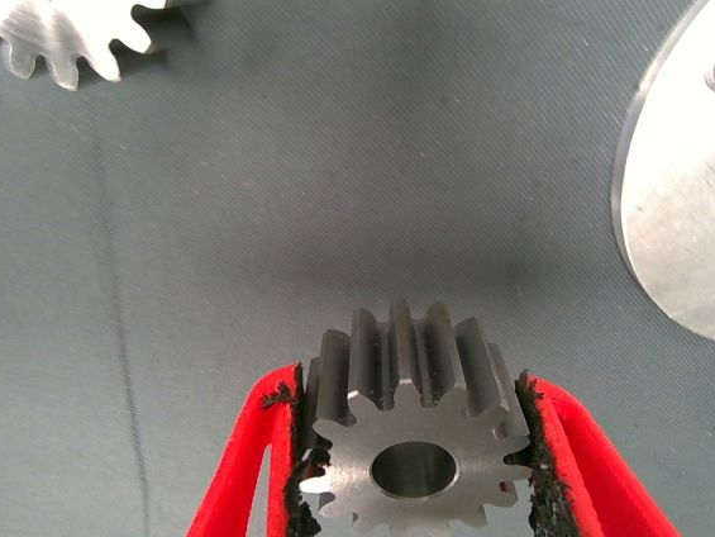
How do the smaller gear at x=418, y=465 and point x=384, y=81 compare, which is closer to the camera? The smaller gear at x=418, y=465.
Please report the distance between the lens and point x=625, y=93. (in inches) 5 inches.
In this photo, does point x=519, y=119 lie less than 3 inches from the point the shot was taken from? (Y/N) N.
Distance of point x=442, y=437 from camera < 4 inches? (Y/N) Y.
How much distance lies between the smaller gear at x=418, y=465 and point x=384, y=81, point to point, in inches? 4 inches.
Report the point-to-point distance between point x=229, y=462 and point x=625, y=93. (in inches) 5 inches.
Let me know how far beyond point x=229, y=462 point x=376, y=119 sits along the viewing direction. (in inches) 3 inches.
